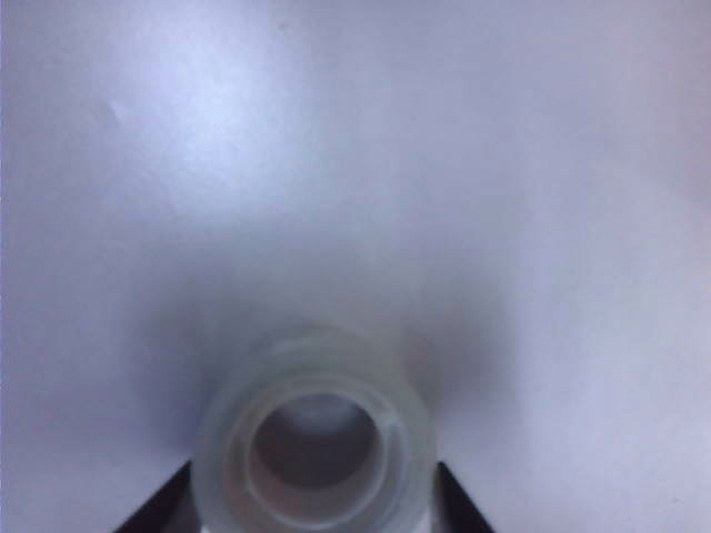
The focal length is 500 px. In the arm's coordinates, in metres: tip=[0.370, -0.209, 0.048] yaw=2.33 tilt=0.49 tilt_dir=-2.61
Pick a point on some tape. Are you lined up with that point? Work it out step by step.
Tape: at (314, 444)
Spot straight below the gripper: (314, 443)
Offset right in the picture ≈ 0.000 m
Offset up in the picture ≈ 0.000 m
Picture right, in the arm's axes = (cos(yaw), sin(yaw)) = (cos(2.33), sin(2.33)) = (-0.688, 0.725)
Picture up, in the arm's axes = (-sin(yaw), cos(yaw)) = (-0.725, -0.688)
Move = offset right * picture right + offset up * picture up = 0.000 * (-0.688, 0.725) + 0.000 * (-0.725, -0.688) = (0.000, 0.000) m
Goal = tip + move = (0.370, -0.209) + (0.000, 0.000) = (0.370, -0.209) m
Distance to move = sqrt(0.000^2 + 0.000^2) = 0.000 m
Lined up (within 0.02 m)? 0.000 < 0.02, so yes
